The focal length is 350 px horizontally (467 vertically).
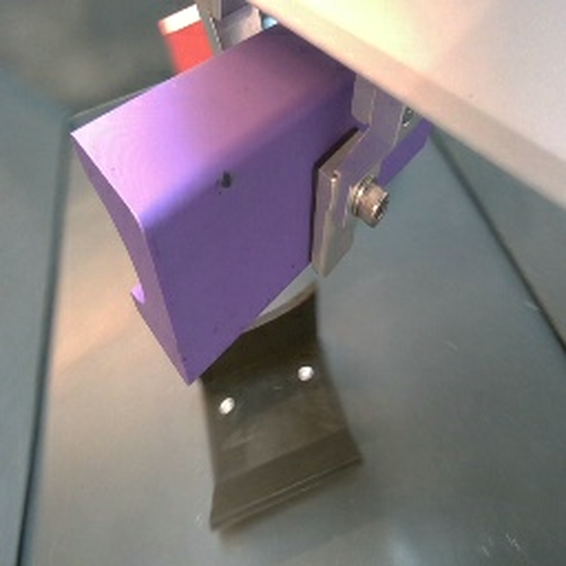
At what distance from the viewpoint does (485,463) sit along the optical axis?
28.0 centimetres

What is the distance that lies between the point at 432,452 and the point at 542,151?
272 mm

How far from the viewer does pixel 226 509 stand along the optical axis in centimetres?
25.7

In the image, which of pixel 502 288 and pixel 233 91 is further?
pixel 502 288

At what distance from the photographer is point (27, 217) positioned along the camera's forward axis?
429 millimetres

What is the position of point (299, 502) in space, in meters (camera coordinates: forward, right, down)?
(0.284, 0.019, 0.137)

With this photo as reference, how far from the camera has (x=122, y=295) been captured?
39.5cm

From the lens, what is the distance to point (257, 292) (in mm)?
134

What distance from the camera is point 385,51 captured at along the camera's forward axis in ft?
0.246

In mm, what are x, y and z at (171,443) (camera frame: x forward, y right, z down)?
(317, -97, 111)

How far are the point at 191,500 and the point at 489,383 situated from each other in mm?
274

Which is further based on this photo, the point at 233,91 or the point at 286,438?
the point at 286,438

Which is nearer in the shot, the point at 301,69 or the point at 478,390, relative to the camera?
the point at 301,69

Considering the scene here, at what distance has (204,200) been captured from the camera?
9.7 cm

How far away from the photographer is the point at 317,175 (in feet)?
0.422

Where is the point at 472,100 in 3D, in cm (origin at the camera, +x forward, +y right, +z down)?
(6.7, 3.8, -2.7)

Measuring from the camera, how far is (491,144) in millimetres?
67

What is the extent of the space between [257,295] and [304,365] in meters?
0.202

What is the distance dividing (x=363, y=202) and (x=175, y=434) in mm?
263

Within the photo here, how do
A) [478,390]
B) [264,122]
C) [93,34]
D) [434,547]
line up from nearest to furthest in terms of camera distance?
[264,122] < [434,547] < [478,390] < [93,34]

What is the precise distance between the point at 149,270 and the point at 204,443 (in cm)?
24.2

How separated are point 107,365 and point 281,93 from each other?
325 millimetres

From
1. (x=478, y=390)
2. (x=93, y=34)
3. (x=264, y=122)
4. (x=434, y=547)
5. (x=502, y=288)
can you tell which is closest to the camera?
(x=264, y=122)
